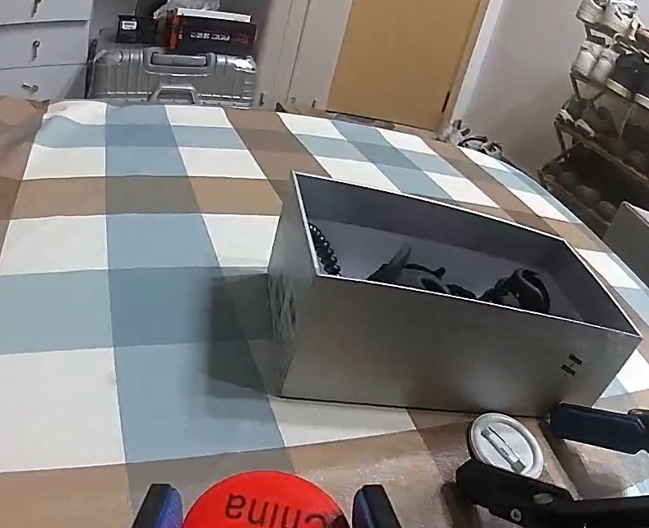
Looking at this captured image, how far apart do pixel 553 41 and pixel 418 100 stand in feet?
2.549

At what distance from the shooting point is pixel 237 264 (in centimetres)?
29.3

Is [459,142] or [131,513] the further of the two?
[459,142]

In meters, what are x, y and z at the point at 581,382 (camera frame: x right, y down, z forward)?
(0.138, 0.055, 0.239)

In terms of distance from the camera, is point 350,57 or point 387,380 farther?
point 350,57

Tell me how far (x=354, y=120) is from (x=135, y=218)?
85.73 inches

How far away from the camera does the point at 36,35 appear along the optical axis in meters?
1.290

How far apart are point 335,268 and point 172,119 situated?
0.303 metres

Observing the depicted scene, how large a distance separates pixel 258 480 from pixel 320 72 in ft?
5.718

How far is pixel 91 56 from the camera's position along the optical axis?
143.2 cm

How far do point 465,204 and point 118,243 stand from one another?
336 millimetres

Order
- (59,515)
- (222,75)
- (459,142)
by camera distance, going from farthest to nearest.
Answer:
1. (459,142)
2. (222,75)
3. (59,515)

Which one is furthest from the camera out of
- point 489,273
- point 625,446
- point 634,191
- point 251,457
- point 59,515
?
point 634,191

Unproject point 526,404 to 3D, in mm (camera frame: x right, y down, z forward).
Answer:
(106, 68, 242)

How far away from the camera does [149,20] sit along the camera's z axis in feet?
4.519

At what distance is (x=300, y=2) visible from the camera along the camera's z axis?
1.518m

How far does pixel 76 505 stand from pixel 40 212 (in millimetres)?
215

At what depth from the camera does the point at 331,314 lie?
0.630 ft

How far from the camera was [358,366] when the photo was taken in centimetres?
21.0

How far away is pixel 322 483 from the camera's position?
181 millimetres

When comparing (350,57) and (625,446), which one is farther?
(350,57)

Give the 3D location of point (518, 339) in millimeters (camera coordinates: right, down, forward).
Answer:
(87, 30, 214)

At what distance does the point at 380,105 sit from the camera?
2.441m
